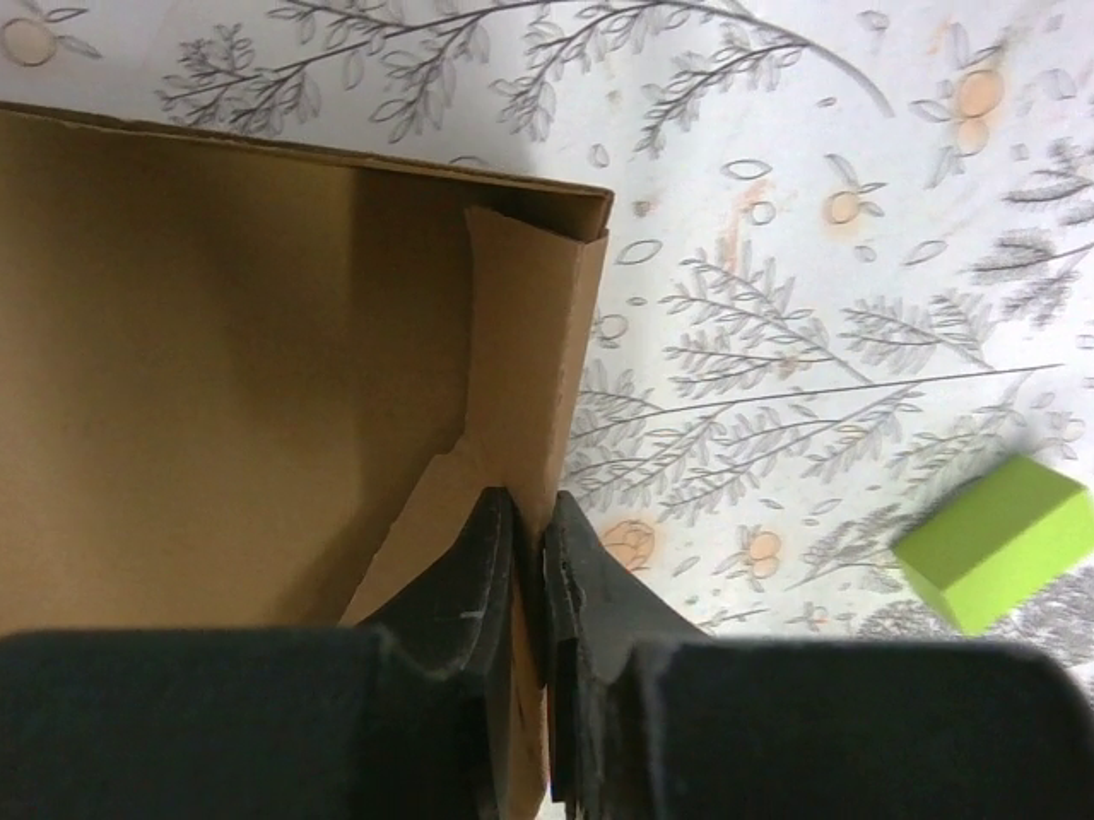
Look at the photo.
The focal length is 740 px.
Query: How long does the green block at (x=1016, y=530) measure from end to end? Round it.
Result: 5 cm.
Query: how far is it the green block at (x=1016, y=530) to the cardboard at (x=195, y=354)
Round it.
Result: 22 cm.
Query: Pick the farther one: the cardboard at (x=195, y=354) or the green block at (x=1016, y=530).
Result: The green block.
